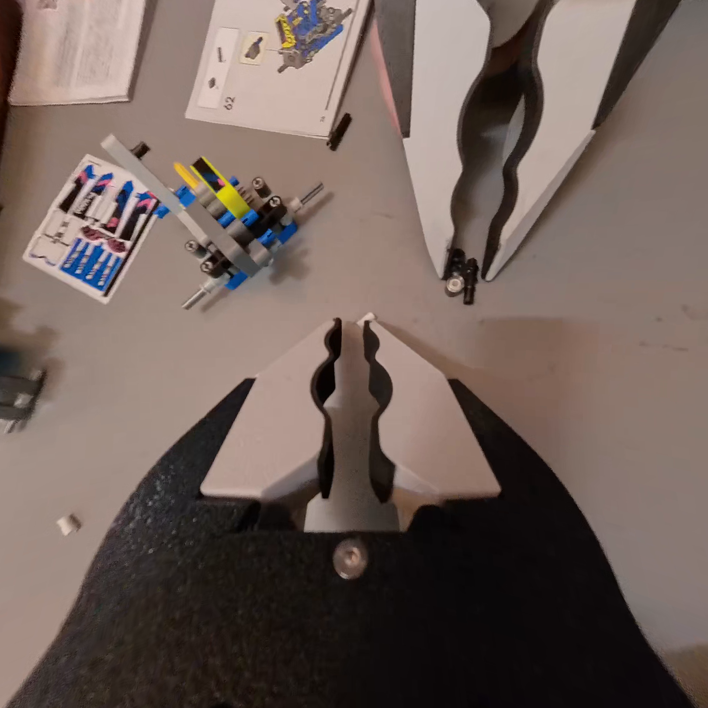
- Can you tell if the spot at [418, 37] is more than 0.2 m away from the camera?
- No
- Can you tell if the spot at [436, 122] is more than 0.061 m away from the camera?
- Yes
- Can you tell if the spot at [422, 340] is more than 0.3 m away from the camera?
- No
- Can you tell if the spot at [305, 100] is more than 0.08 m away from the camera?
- Yes
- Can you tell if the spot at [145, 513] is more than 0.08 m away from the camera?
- No
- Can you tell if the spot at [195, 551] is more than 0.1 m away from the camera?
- No
